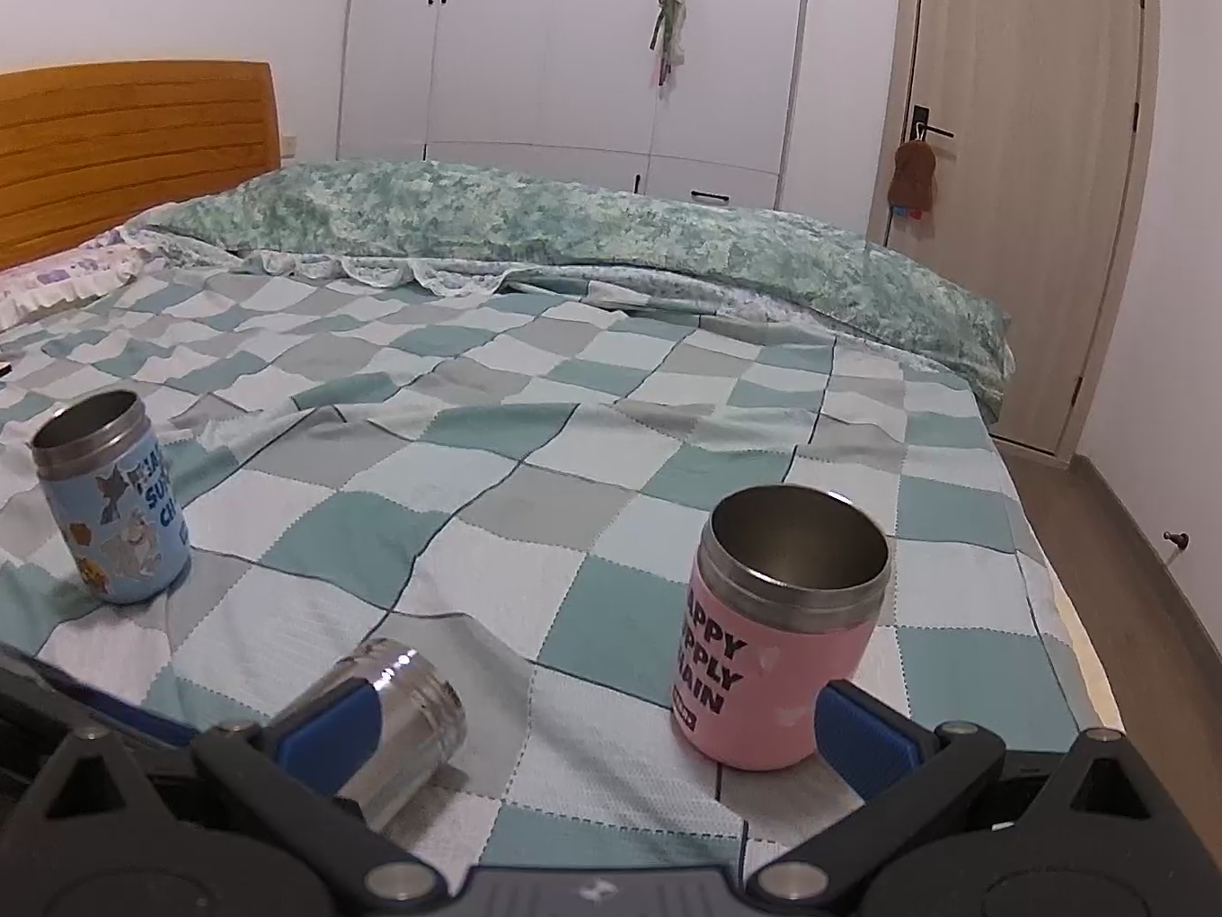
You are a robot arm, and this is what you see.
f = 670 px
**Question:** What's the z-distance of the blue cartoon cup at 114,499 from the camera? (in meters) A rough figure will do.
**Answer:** 0.30 meters

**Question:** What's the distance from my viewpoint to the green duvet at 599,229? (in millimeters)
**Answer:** 1017 millimeters

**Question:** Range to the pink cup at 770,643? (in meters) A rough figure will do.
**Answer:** 0.24 meters

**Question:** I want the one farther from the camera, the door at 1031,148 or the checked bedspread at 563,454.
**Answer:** the door

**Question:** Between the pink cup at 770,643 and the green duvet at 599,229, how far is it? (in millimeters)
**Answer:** 940 millimeters

